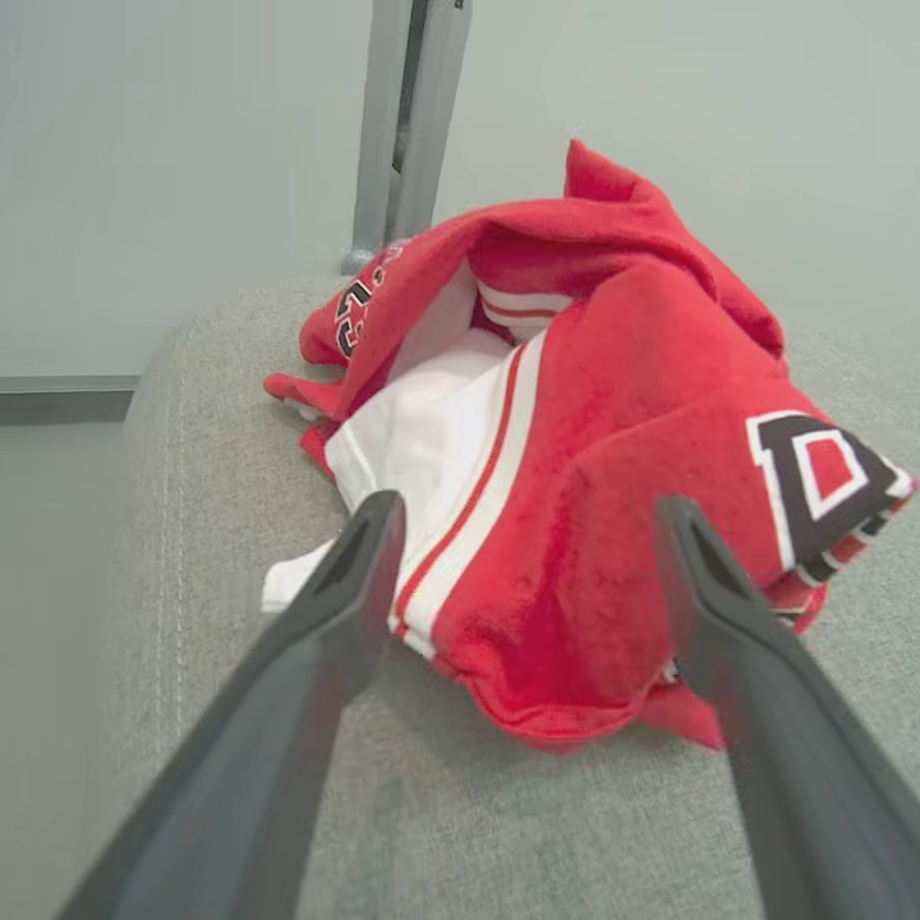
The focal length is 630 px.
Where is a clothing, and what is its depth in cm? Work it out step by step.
Position in the image: (564, 387)
Endpoints: (398, 636), (762, 304)
Size in the image = sqrt((762 - 398)**2 + (636 - 304)**2) = 493 px
Physical size ~ 13.8 cm
Distance = focal length * physical size / size in the image = 630 * 13.8 / 493 = 17.6 cm
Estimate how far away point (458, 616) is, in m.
0.152
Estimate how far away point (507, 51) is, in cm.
57.0
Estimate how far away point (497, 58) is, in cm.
57.3
